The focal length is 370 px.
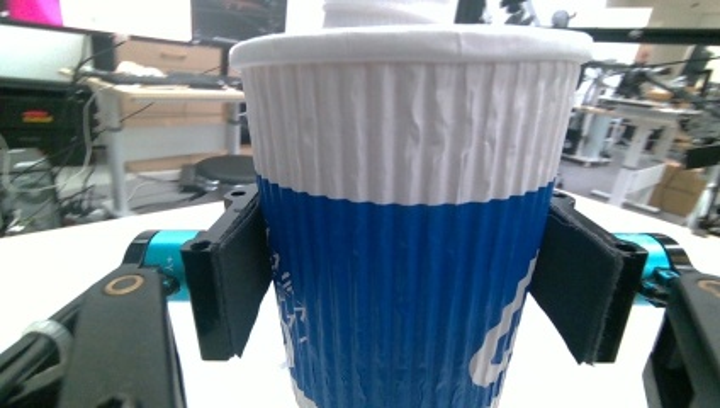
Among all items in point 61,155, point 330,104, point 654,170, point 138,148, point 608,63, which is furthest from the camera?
point 608,63

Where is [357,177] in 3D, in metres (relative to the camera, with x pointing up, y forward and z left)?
(0.004, 0.063, 0.000)

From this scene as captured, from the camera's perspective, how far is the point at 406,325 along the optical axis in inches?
2.82

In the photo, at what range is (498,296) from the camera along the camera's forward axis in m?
0.08

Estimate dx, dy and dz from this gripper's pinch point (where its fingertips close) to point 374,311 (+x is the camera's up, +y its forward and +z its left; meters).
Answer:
(-0.015, -0.041, 0.008)

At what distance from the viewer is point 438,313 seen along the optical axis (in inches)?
2.81

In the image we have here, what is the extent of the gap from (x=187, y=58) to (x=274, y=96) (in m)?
2.26

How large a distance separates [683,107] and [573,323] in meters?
1.82

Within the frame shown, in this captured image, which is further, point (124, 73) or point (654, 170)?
point (654, 170)

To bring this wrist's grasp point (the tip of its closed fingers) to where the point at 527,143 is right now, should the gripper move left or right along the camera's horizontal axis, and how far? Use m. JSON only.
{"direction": "right", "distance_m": 0.019}

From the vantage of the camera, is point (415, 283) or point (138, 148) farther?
point (138, 148)

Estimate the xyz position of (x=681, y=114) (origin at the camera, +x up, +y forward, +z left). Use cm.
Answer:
(31.9, 133.9, -118.4)

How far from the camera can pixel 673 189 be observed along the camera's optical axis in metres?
2.79

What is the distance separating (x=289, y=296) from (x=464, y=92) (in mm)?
57

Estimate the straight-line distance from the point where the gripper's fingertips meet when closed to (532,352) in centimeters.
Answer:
20.1

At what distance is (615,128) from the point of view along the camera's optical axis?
4.78 meters

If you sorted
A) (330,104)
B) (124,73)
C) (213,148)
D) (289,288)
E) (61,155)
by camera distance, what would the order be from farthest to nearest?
1. (61,155)
2. (213,148)
3. (124,73)
4. (289,288)
5. (330,104)

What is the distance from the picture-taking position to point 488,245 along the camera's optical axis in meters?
0.07

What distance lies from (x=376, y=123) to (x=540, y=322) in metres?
0.29

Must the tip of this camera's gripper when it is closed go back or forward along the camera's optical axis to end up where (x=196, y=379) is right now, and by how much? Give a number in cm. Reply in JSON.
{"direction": "forward", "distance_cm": 8.4}

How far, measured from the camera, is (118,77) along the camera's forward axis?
1.30m

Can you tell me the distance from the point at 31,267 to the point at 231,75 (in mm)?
1745

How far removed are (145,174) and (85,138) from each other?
1.236ft

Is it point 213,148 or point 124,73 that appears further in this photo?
point 213,148

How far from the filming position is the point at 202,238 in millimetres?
76

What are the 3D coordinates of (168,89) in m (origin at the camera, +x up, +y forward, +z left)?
(0.395, 1.284, 0.668)

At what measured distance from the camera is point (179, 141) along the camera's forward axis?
1.77 metres
